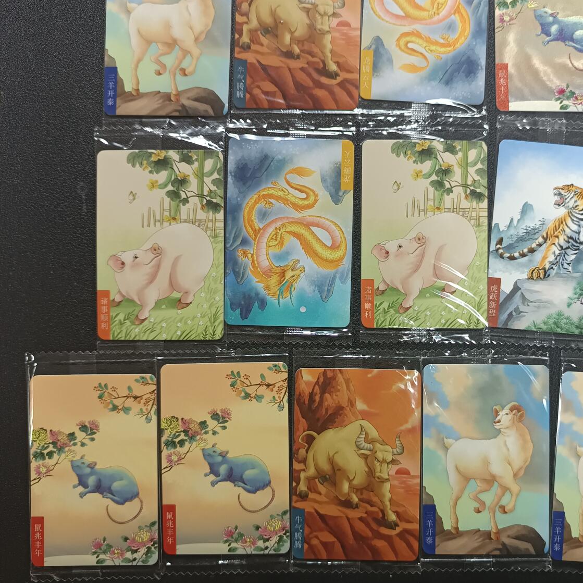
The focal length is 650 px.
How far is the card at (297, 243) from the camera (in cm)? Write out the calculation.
Opposite edges: (291, 138), (286, 326)
Real span ≈ 8.8 cm
Span in the image = √((291 − 286)² + (326 − 138)²) = 188 px
Distance from the camera = focal length × real span / span in the image = 650 × 8.8 / 188 = 30.4 cm
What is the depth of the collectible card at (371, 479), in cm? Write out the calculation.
Opposite edges: (358, 368), (355, 560)
Real span ≈ 8.9 cm
Span in the image = √((358 − 355)² + (560 − 368)²) = 192 px
Distance from the camera = focal length × real span / span in the image = 650 × 8.9 / 192 = 30.1 cm
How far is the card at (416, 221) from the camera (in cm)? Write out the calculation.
Opposite edges: (425, 136), (423, 329)
Real span ≈ 9.1 cm
Span in the image = √((425 − 423)² + (329 − 136)²) = 193 px
Distance from the camera = focal length × real span / span in the image = 650 × 9.1 / 193 = 30.6 cm
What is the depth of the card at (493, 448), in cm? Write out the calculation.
Opposite edges: (486, 364), (486, 556)
Real span ≈ 9.0 cm
Span in the image = 556 − 364 = 192 px
Distance from the camera = focal length × real span / span in the image = 650 × 9.0 / 192 = 30.5 cm
